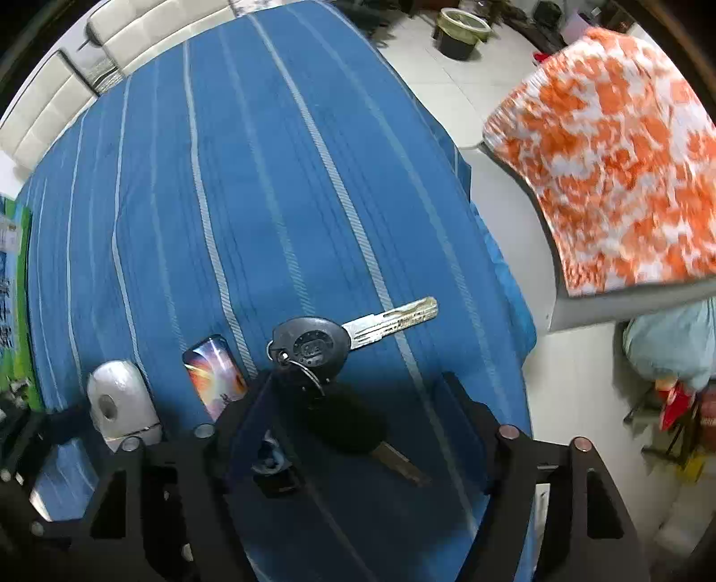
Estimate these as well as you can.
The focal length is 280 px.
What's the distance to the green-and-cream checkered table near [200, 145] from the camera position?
The camera can't see the green-and-cream checkered table from here.

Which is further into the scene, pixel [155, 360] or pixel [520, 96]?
pixel [520, 96]

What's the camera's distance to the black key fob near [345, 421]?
11 centimetres

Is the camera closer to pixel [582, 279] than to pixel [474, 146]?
yes

